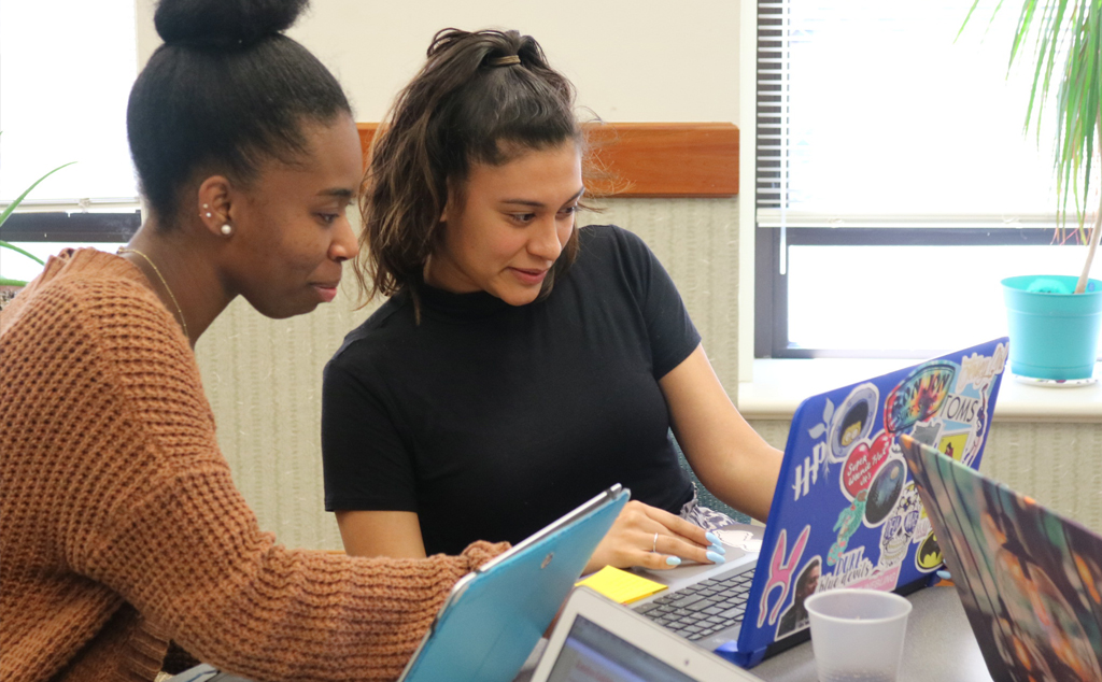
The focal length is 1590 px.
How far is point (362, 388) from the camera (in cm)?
154.4
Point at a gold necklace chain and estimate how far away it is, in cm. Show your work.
Location: (166, 286)
Edge pixels: (135, 249), (191, 337)
Size in the image = √((191 - 135)² + (337 - 249)²) = 104 px
True size ≈ 8.5 cm
Distance = focal length × true size / size in the image = 1590 × 8.5 / 104 = 130.0 cm
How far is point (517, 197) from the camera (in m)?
1.518
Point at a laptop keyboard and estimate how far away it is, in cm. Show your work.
Location: (702, 606)
Edge pixels: (636, 611), (749, 592)
Size in the image = √((749 - 636)² + (611 - 592)²) = 115 px
True size ≈ 9.7 cm
Distance = focal length × true size / size in the image = 1590 × 9.7 / 115 = 134.1 cm
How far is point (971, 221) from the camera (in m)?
2.434
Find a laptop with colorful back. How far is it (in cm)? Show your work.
Location: (837, 506)
Edge pixels: (695, 641), (1006, 340)
Size in the image = √((1006 - 695)² + (641 - 340)²) = 433 px
True size ≈ 34.4 cm
Distance = focal length × true size / size in the image = 1590 × 34.4 / 433 = 126.3 cm
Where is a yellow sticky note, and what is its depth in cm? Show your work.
Location: (622, 585)
Edge pixels: (580, 581), (664, 588)
Size in the image = √((664 - 580)² + (588 - 581)²) = 84 px
True size ≈ 7.4 cm
Distance = focal length × true size / size in the image = 1590 × 7.4 / 84 = 140.1 cm
